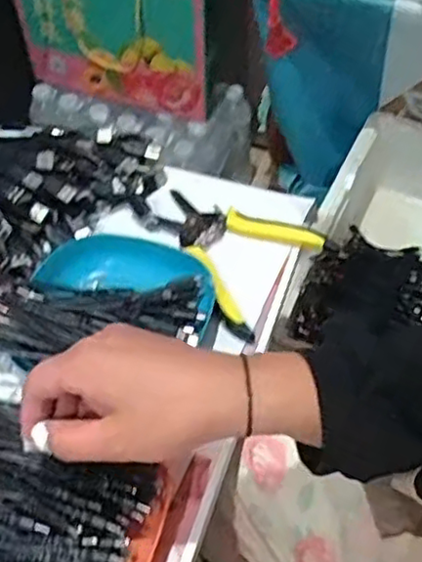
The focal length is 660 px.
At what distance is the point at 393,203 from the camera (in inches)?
40.66

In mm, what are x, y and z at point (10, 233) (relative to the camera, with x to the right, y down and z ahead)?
(-158, -38, 534)

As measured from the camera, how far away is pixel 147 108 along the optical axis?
1.105 m

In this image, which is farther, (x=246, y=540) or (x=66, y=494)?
(x=246, y=540)

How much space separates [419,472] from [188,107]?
32.30 inches

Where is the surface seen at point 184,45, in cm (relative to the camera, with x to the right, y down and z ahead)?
(-4.0, -35.8, 99.3)

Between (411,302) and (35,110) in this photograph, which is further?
(35,110)

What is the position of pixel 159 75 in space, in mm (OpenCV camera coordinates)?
(-80, -325, 1038)

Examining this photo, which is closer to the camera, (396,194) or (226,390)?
(226,390)

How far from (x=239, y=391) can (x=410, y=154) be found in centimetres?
73.4

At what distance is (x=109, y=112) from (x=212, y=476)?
81.1 centimetres

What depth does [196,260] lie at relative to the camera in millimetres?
528

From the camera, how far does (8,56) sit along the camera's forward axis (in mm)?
1106

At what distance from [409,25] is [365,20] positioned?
0.054m

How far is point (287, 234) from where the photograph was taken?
553mm

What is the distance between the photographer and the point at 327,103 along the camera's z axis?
925mm

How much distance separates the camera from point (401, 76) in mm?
863

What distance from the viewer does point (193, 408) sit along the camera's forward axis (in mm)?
344

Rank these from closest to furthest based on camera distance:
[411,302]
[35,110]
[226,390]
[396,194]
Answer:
1. [226,390]
2. [411,302]
3. [396,194]
4. [35,110]

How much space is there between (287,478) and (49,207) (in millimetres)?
283

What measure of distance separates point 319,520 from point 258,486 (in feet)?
0.169

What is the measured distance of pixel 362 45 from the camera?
32.60 inches

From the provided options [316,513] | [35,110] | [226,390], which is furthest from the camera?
[35,110]
